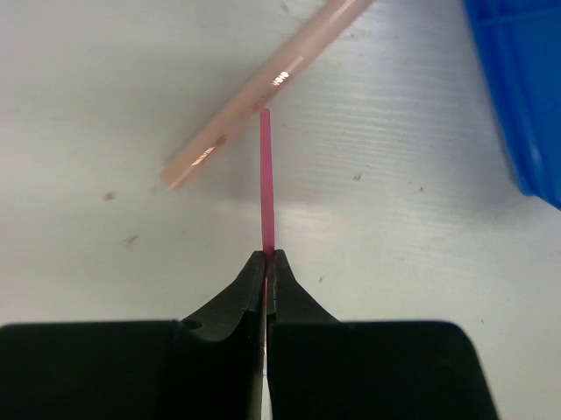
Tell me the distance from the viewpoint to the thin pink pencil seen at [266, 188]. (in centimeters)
approximately 17 cm
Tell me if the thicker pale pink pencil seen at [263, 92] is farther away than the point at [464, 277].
nope
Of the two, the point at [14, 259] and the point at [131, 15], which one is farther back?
the point at [14, 259]
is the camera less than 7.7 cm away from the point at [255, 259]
nope
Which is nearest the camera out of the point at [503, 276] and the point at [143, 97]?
the point at [143, 97]
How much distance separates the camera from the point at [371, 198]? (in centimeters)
approximately 18 cm
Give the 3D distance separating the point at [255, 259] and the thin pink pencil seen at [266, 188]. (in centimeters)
approximately 5 cm
